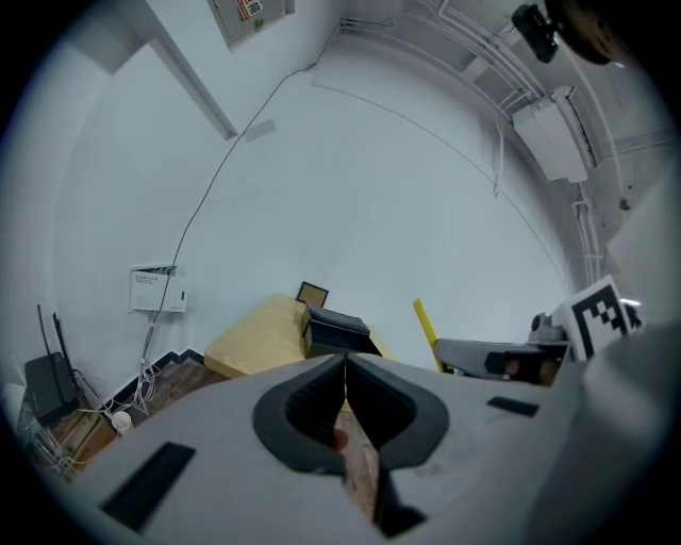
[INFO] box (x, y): (337, 331)
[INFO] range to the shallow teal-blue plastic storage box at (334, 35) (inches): not in view
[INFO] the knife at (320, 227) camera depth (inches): no knife visible
